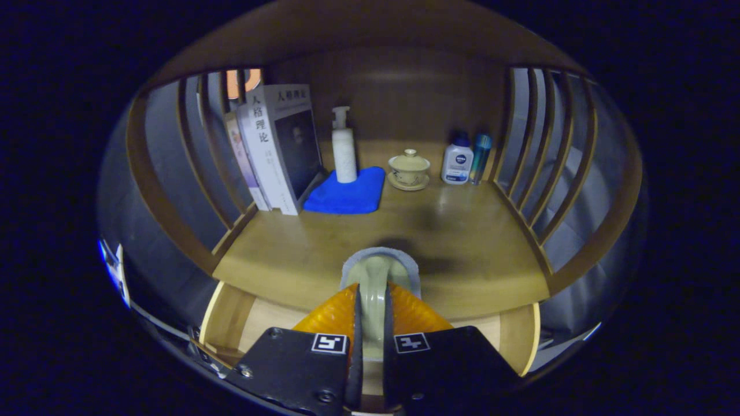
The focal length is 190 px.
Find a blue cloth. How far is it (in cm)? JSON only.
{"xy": [335, 198], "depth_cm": 32.0}
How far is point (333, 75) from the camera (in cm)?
26.1
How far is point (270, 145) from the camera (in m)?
0.236
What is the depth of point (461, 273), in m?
0.205
